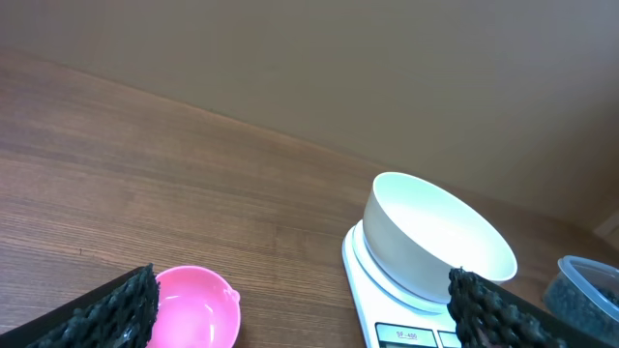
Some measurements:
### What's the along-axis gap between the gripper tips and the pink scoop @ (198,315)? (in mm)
Approximately 96 millimeters.

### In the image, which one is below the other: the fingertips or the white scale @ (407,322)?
The white scale @ (407,322) appears below the fingertips in the image.

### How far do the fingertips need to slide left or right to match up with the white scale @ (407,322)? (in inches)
3.7 inches right to line up with the white scale @ (407,322).

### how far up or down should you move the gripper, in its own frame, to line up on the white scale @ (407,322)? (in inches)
The TCP, moving up or down in gripper coordinates to center on the white scale @ (407,322), needs to go 7.6 inches down.

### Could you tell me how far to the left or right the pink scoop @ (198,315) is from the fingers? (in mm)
85 millimeters left to line up with the pink scoop @ (198,315).

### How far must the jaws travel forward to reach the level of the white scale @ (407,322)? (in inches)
Roughly 5.5 inches ahead of the tips.

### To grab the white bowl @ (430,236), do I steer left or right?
Pretty sure it's right.

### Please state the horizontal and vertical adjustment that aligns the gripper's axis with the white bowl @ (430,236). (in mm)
The in-plane displacement from the gripper axis to the white bowl @ (430,236) amounts to 156 millimeters right and 179 millimeters down.

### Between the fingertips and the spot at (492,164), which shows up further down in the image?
The fingertips are further down in the image.

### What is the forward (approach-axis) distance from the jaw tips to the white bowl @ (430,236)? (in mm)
260 millimeters more.

